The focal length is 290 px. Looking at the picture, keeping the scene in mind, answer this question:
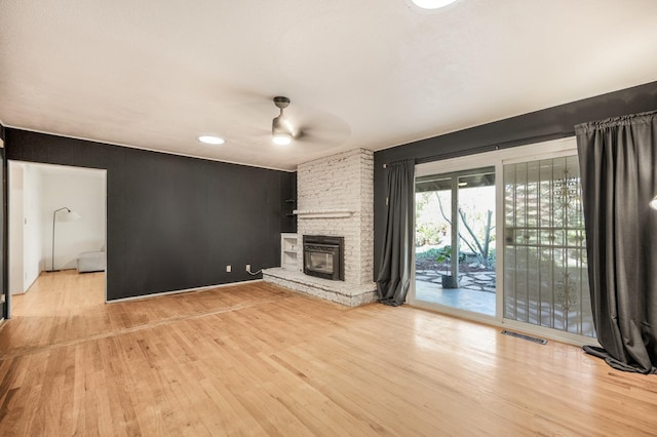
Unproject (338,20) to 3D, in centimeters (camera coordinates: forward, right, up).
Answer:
(167, 6, 114)

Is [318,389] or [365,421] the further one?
[318,389]

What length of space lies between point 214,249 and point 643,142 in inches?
227

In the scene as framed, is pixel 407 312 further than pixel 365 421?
Yes

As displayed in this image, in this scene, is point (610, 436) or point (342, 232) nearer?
point (610, 436)

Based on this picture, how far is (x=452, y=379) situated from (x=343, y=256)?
2.78m

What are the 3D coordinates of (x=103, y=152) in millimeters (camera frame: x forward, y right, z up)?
(4355, -3352, 985)

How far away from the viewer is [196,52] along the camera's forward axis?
6.57 feet

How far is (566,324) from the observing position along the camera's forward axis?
2.97 m

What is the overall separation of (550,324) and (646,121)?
205cm

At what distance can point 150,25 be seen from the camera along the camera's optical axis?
5.65 ft

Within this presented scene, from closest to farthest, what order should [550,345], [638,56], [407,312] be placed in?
[638,56] < [550,345] < [407,312]

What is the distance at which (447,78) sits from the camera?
7.75 ft

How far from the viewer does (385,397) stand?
204 cm

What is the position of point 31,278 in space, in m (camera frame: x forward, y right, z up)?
(5.67, -5.76, -1.16)

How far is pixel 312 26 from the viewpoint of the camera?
1728 millimetres

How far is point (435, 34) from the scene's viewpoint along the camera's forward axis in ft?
5.94

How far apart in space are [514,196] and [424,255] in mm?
1535

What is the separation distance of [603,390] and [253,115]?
12.5ft

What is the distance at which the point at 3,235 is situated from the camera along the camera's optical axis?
139 inches

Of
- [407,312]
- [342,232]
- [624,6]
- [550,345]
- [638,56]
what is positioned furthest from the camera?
[342,232]

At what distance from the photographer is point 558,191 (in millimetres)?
3047

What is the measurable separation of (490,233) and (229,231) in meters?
4.43
